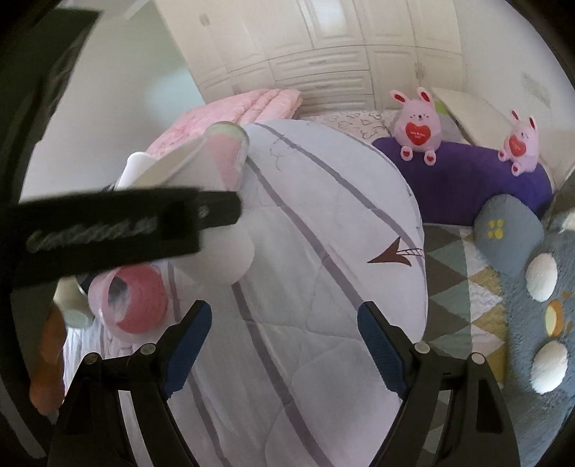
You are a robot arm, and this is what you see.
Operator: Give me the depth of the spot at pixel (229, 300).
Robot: around 160 millimeters
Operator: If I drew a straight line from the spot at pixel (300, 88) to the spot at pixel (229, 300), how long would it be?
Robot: around 1901 millimeters
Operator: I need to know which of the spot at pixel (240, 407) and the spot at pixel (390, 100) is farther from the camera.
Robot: the spot at pixel (390, 100)
